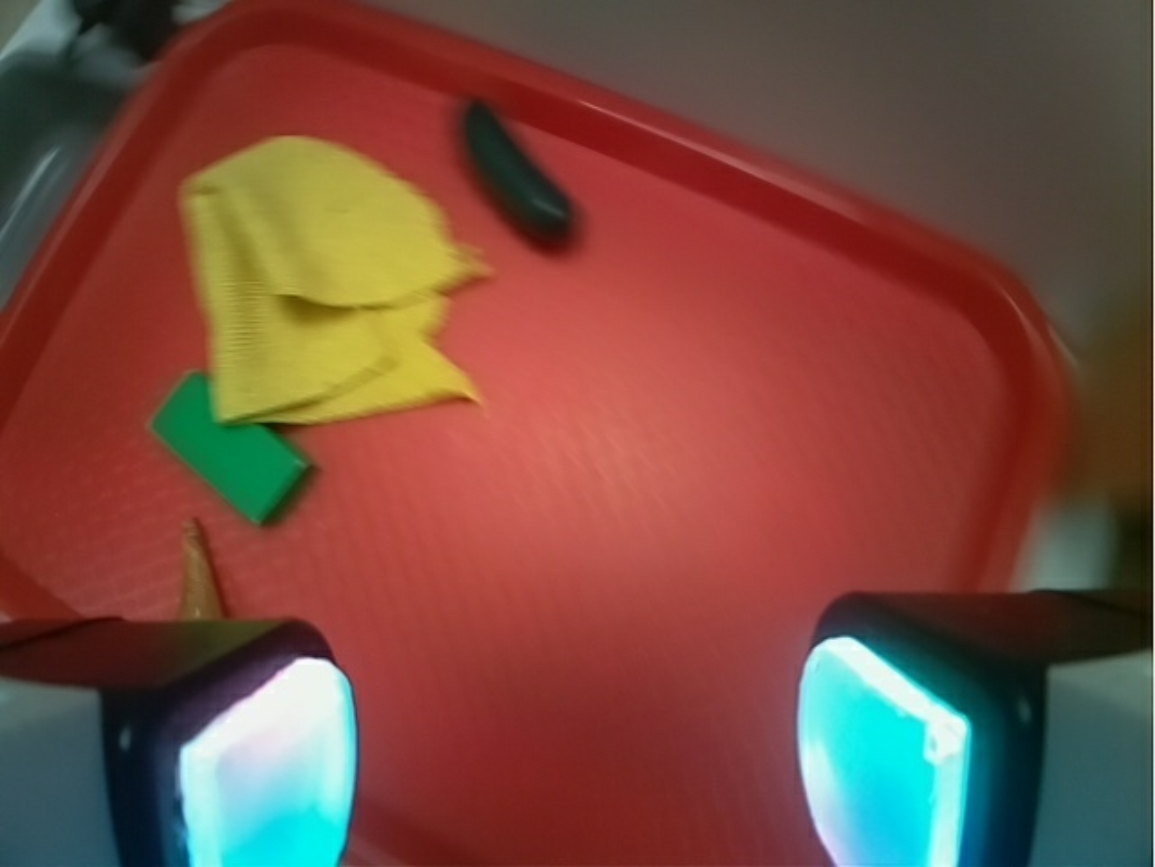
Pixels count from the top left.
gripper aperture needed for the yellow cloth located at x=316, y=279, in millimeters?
About 111 millimeters.
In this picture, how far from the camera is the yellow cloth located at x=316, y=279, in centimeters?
Close to 23.2 centimeters.
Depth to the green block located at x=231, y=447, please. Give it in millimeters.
Looks like 223 millimeters.
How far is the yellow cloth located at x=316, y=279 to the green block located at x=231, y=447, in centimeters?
Straight line: 7.3 centimeters.
